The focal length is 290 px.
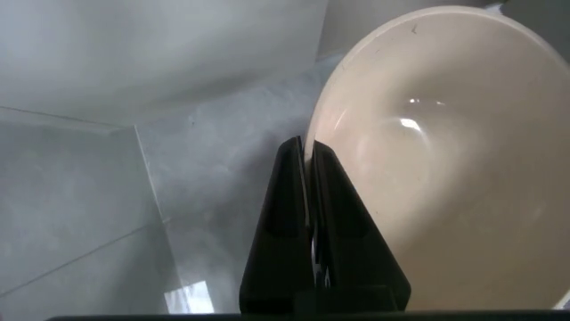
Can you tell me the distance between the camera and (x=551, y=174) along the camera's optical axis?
5.67 inches

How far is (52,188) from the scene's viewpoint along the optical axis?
41.8 centimetres

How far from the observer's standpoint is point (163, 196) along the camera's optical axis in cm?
69.2

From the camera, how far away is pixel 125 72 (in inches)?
13.38

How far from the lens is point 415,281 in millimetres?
155

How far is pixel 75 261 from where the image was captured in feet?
1.41

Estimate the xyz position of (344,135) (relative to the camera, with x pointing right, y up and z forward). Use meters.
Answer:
(0.033, 0.016, 0.159)

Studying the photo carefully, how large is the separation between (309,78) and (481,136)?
53.9cm

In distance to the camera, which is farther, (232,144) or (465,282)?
(232,144)

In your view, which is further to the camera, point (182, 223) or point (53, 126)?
point (182, 223)

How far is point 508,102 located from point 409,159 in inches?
2.22

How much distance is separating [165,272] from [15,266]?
352mm

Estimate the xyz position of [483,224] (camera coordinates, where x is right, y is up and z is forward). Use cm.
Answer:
(11.2, -3.4, 16.2)

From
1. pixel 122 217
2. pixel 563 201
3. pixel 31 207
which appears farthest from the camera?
pixel 122 217

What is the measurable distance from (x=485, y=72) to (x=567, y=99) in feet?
0.12

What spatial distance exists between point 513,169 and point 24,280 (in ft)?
1.64

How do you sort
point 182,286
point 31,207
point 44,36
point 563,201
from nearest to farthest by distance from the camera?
point 563,201, point 44,36, point 31,207, point 182,286

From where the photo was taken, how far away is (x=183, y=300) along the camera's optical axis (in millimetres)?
708

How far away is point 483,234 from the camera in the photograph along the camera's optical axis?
0.524ft

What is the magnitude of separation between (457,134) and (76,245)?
0.52m

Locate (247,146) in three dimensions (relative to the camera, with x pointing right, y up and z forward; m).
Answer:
(-0.087, 0.042, 0.681)

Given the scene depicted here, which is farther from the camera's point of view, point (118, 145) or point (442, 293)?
point (118, 145)

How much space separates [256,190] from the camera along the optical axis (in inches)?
27.22
